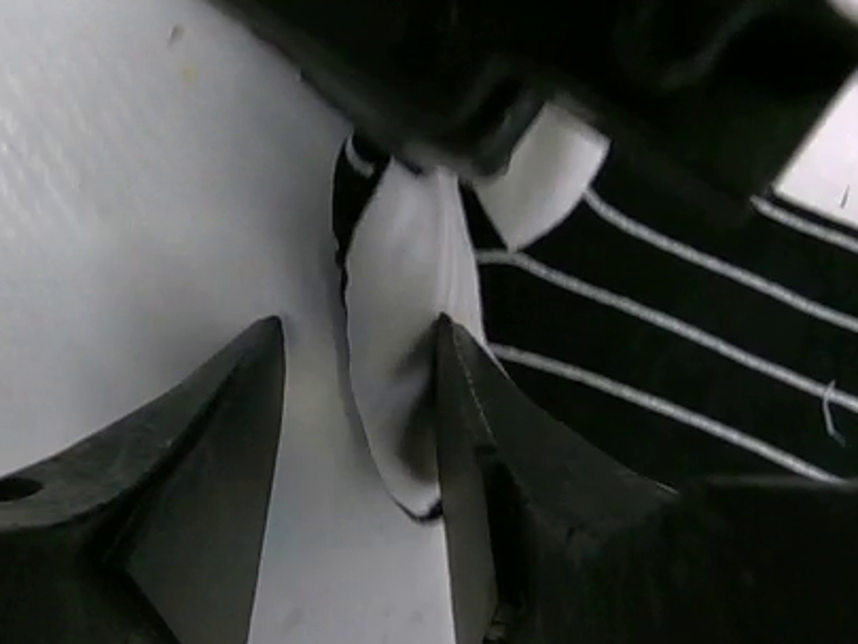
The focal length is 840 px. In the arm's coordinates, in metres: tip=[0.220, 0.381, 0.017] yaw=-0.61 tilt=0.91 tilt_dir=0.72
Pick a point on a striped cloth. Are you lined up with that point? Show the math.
Striped cloth: at (776, 340)
Going straight down, the gripper lands at: (356, 342)
Gap right in the picture ~ 0.098 m
Gap up in the picture ~ -0.004 m
Picture right, in the arm's axes = (cos(yaw), sin(yaw)) = (cos(-0.61), sin(-0.61)) = (0.820, -0.573)
Picture up, in the arm's axes = (-sin(yaw), cos(yaw)) = (0.573, 0.820)
Move = gap right * picture right + gap up * picture up = 0.098 * (0.820, -0.573) + (-0.004) * (0.573, 0.820) = (0.078, -0.059) m
Goal = tip + move = (0.220, 0.381) + (0.078, -0.059) = (0.298, 0.322) m
Distance to move = sqrt(0.078**2 + (-0.059)**2) = 0.098 m
Lined up (within 0.02 m)? 0.098 >= 0.02, so no
